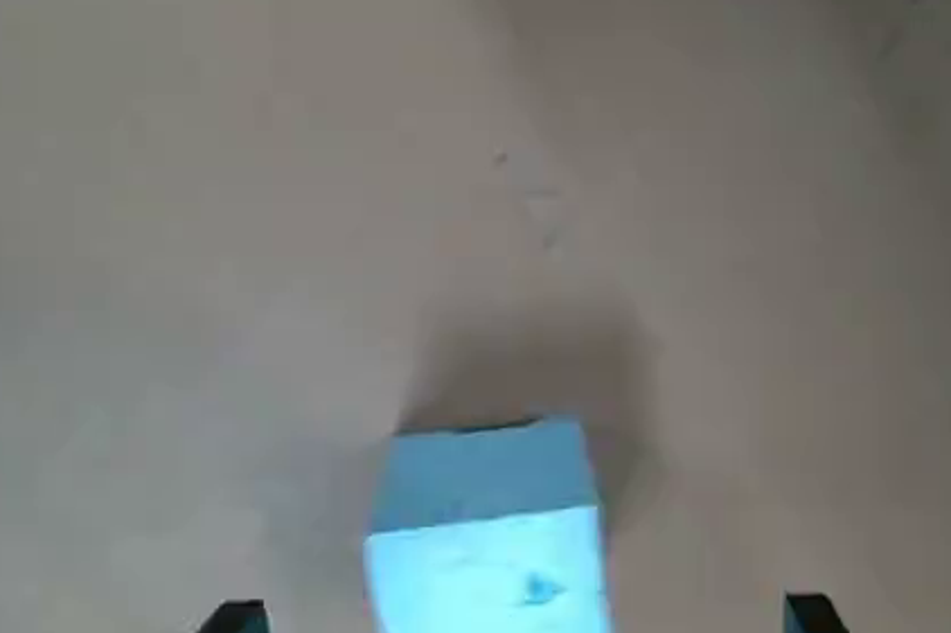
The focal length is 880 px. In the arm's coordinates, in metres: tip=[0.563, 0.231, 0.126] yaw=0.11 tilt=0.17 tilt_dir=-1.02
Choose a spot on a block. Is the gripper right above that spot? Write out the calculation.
Block: pixel (490, 562)
Where the gripper would land: (527, 366)
Gap right in the image ≈ -0.012 m
Gap up in the image ≈ -0.037 m
Image right, in the arm's axes = (cos(yaw), sin(yaw)) = (cos(0.11), sin(0.11)) = (0.994, 0.110)
Image up, in the arm's axes = (-sin(yaw), cos(yaw)) = (-0.110, 0.994)
Move = gap right × image right + gap up × image up = -0.012 × (0.994, 0.110) + (-0.037) × (-0.110, 0.994) = (-0.008, -0.038) m
New position = tip + move = (0.563, 0.231) + (-0.008, -0.038) = (0.555, 0.193) m
Length of the move = √((-0.008)² + (-0.038)²) = 0.039 m
Lined up (within 0.02 m)? 0.039 ≥ 0.02, so no
